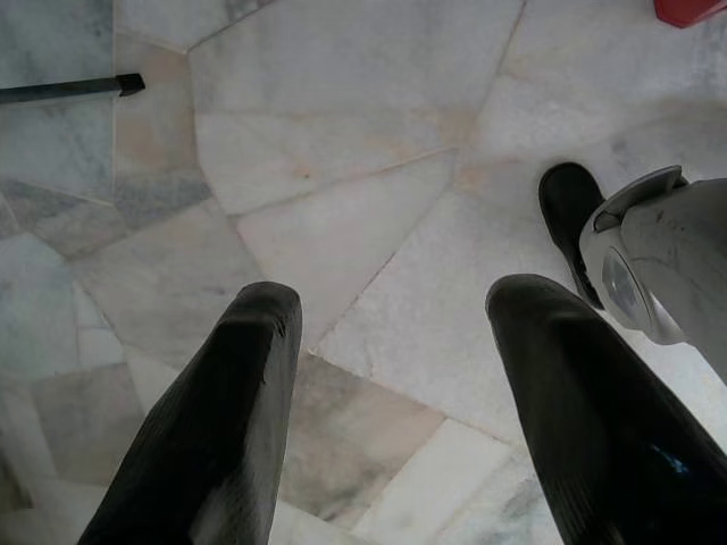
How far does the marble floor at [342, 170] lie from the point of view of this shot? I need it in cm. Tell me briefly. Depth: 64.3 centimetres.
Who's farther from the camera here, the spot at [46, 261] or the spot at [629, 245]? Tell me briefly. The spot at [46, 261], it's more distant.
For this image, determine the depth of the spot at [529, 24]. I need it in cm. Tell me briefly. 55.2 centimetres or so.
From where this photo was taken, how far away is the spot at [109, 221]? I need it in cm. Tell me briefly. Maybe 74.9 centimetres.
Tell me the distance between the camera and the spot at [478, 445]. I need it in cm. Tell me briefly. About 71.3 centimetres from the camera.
